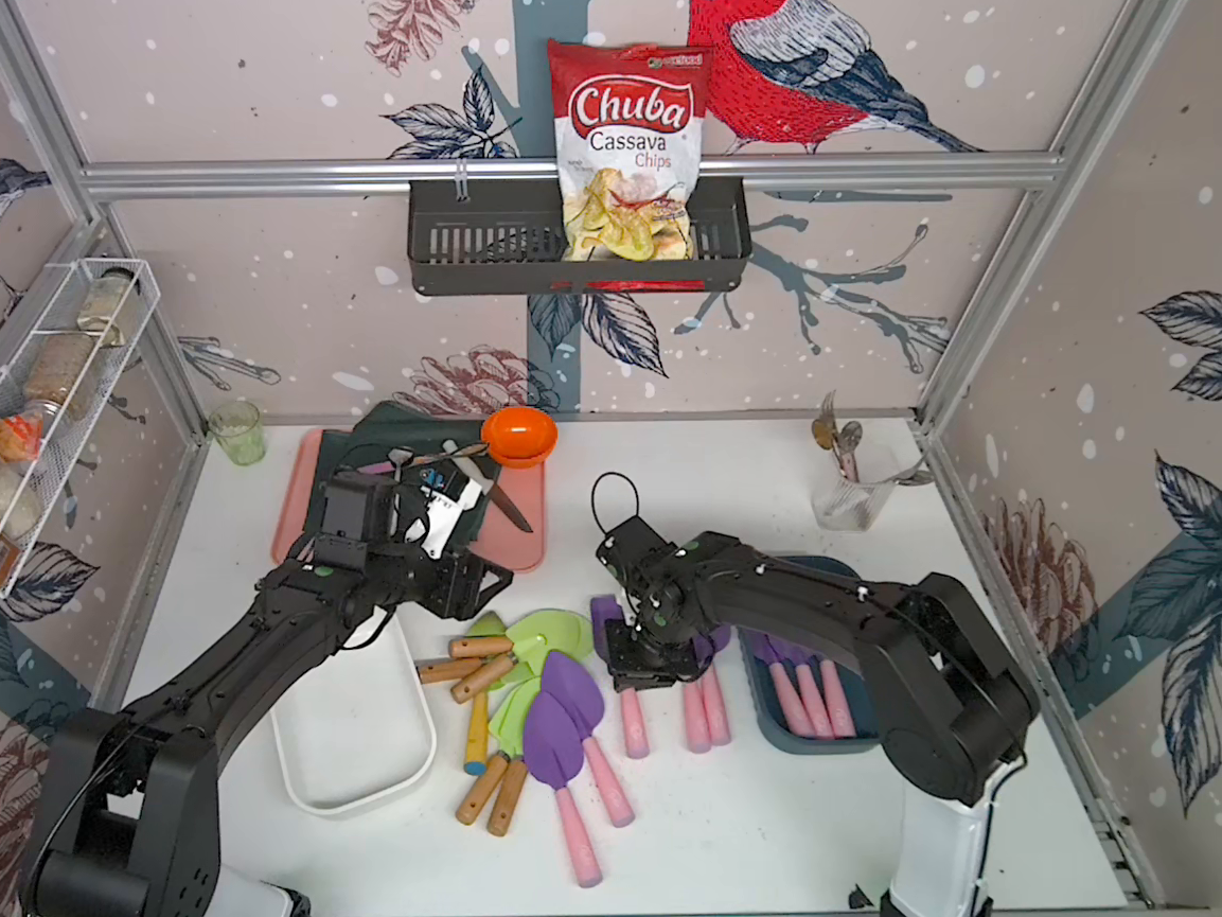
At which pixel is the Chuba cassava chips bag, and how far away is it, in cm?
(626, 120), 83.3 cm
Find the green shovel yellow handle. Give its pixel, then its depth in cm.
(474, 760), 84.8 cm
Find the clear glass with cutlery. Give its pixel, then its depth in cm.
(844, 503), 105.3 cm
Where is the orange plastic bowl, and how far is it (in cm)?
(515, 435), 115.0 cm
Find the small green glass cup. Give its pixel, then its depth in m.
(237, 423), 1.180 m
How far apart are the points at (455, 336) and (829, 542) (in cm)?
62.3
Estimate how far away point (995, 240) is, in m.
1.053
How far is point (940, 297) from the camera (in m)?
1.144
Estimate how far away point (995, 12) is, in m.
0.837
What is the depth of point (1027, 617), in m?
1.048
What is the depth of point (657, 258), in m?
0.889
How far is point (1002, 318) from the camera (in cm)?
109.3
